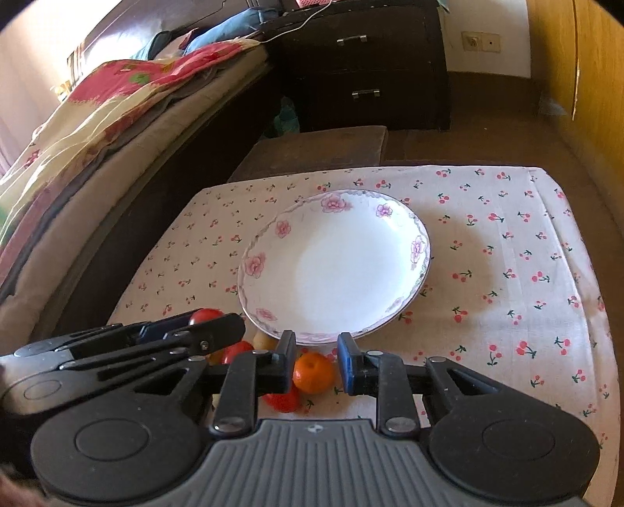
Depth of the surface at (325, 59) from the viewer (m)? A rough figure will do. 0.73
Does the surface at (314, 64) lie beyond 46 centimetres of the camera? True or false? true
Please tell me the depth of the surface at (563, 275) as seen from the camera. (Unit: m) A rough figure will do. 0.20
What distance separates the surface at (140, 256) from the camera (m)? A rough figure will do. 0.43
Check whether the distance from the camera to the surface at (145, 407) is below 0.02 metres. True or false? false
